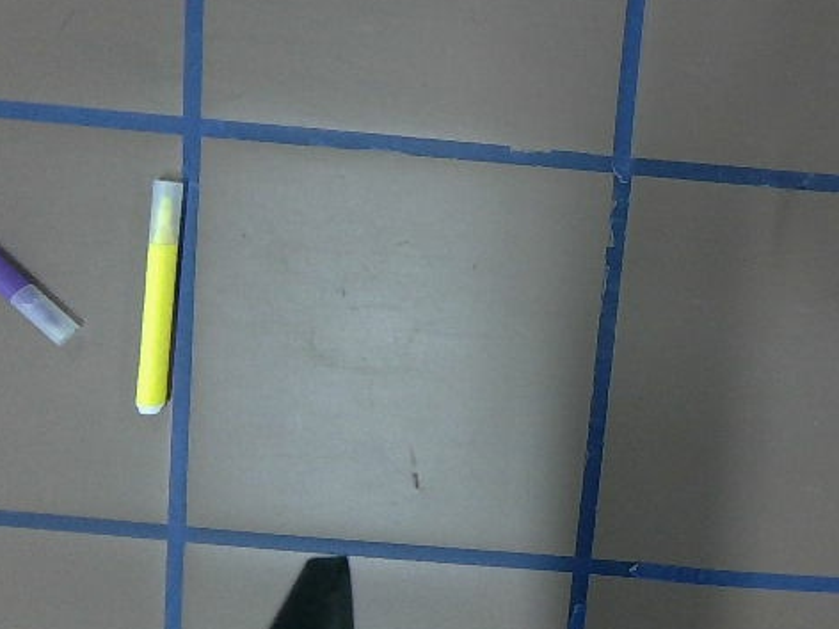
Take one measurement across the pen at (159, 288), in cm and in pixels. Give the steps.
Actual size: about 13.4 cm
Edge pixels: (150, 413), (167, 181)
Apparent size = sqrt((167 - 150)^2 + (413 - 181)^2) = 233 px
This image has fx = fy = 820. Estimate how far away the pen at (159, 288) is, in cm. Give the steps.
Distance = focal length * actual size / apparent size = 820 * 13.4 / 233 = 47.2 cm
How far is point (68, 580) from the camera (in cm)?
49.8
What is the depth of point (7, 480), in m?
0.49
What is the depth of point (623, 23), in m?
0.45
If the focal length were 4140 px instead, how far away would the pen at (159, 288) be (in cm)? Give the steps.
Distance = focal length * actual size / apparent size = 4140 * 13.4 / 233 = 238.1 cm
